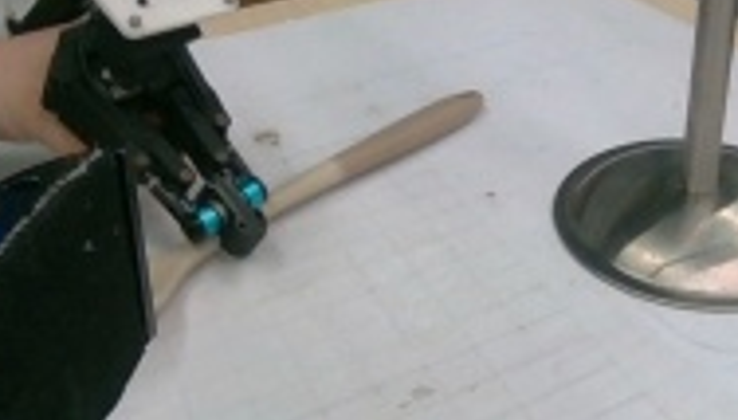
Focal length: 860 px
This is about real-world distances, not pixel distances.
- direct distance the spot at pixel x=80, y=29–the spot at pixel x=602, y=323: 285 millimeters.
- the spot at pixel x=127, y=29 distance from viewpoint: 376 millimeters.
- the spot at pixel x=323, y=206 to the spot at pixel x=115, y=127 dist: 119 millimeters.
- the spot at pixel x=115, y=127 depth: 418 millimeters.
- camera range to the spot at pixel x=80, y=29: 426 millimeters.
